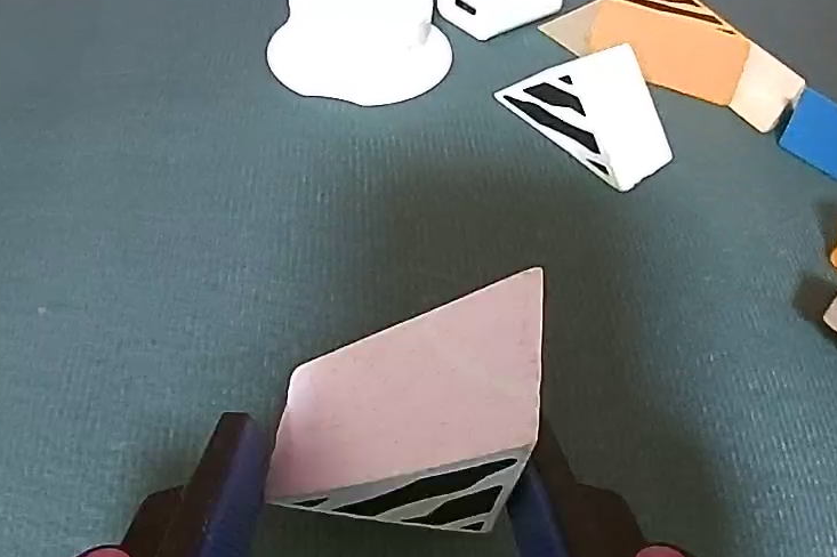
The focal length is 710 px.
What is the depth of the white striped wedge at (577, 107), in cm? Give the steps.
Real size: about 3.9 cm
Opposite edges: (560, 64), (608, 185)
Size in the image = sqrt((608 - 560)^2 + (185 - 64)^2) = 130 px
Distance = focal length * real size / size in the image = 710 * 3.9 / 130 = 21.3 cm
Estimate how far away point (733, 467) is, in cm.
14.6
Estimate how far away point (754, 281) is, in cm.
18.5
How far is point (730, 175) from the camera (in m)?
0.215
